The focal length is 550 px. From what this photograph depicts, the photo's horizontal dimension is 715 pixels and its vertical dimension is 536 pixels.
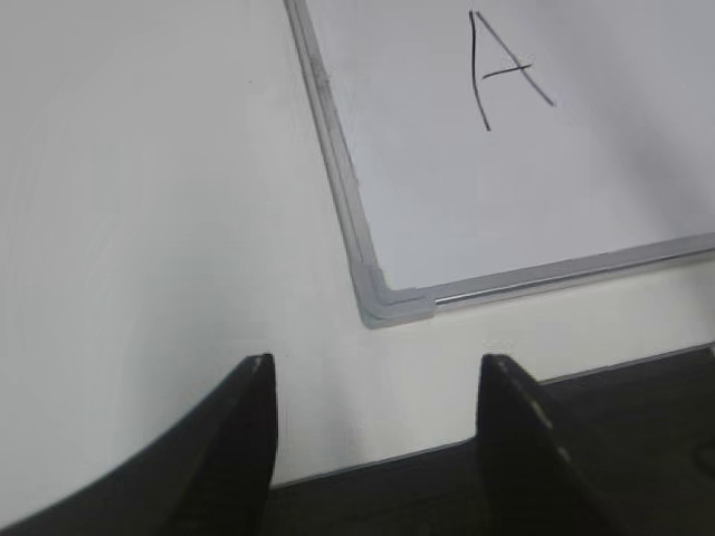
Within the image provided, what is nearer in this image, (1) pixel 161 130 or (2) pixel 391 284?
(2) pixel 391 284

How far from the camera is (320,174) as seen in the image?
44.0cm

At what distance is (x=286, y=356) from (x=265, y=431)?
0.26 meters

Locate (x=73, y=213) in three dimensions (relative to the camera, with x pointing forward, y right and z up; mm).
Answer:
(423, -217, 27)

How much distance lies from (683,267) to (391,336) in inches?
8.56

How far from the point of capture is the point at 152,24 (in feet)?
1.73

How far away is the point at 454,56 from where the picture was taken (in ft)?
1.64

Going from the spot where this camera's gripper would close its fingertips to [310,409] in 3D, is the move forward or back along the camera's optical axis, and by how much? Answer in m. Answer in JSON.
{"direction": "forward", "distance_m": 0.230}

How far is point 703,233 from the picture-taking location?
16.08 inches

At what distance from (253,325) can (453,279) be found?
14.4 centimetres

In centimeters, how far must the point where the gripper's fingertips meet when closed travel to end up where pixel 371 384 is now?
24.4

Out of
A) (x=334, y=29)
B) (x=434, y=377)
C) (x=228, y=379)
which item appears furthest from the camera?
(x=334, y=29)

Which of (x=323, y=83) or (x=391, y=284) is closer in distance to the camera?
(x=391, y=284)

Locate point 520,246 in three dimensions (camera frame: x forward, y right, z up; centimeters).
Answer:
(40.3, 11.9, 0.3)

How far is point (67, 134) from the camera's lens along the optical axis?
460 millimetres

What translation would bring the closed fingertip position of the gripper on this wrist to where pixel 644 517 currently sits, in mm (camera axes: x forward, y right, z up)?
(-56, 30, 5)

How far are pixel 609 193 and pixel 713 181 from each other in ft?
0.28

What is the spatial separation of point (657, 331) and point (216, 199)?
33.1 centimetres

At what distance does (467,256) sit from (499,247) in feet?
0.08

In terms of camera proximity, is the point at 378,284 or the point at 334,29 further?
the point at 334,29

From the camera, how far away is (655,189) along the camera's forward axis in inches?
16.85

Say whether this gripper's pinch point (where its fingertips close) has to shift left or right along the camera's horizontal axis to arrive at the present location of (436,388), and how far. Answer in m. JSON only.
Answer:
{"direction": "right", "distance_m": 0.048}

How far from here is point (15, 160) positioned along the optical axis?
1.468 ft

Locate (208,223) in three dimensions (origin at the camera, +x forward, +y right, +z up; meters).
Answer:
(0.418, -0.113, 0.020)

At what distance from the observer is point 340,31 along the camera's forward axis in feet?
1.69

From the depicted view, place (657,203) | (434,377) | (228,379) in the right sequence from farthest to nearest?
1. (657,203)
2. (434,377)
3. (228,379)

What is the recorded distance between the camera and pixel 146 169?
44.3cm
